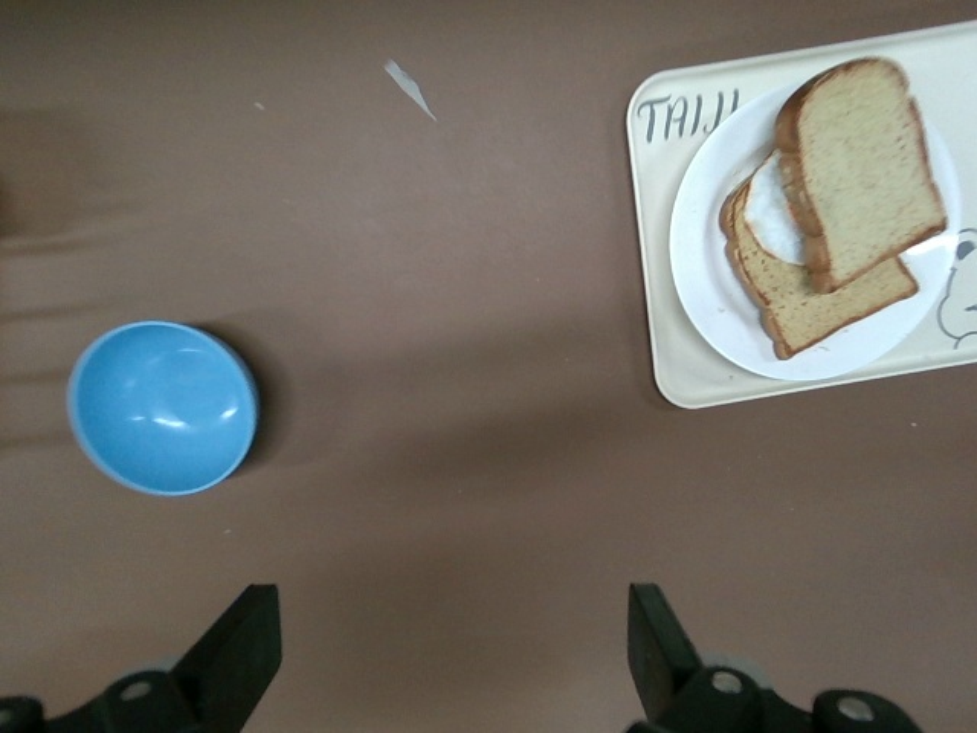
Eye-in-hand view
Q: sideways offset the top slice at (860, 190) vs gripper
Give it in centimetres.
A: The lateral move that lines the hand up with the top slice at (860, 190) is 27.0 centimetres right.
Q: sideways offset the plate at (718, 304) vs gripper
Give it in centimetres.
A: The lateral move that lines the hand up with the plate at (718, 304) is 19.6 centimetres right.
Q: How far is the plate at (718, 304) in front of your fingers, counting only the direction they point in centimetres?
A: Counting only the direction the gripper points, the plate at (718, 304) is ahead of the jaw tips by 33.5 centimetres.
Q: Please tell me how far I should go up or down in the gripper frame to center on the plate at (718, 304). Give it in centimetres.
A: Seen from the wrist camera, the plate at (718, 304) sits off the gripper axis vertically, at 9.0 centimetres up.
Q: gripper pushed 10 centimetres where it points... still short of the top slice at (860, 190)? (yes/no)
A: Yes.
